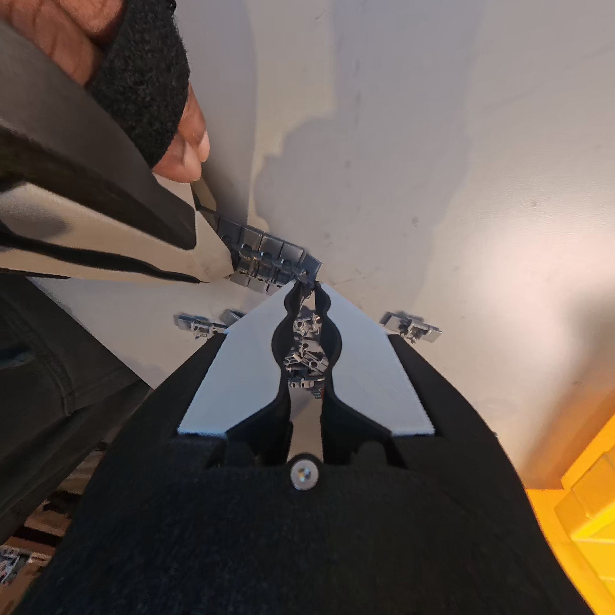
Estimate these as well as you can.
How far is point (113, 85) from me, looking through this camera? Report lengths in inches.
It's roughly 2.2 inches from the lens.

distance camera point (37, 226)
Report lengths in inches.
It's about 2.4 inches away.

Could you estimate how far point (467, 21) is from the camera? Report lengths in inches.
Point (467, 21) sits about 3.5 inches away.

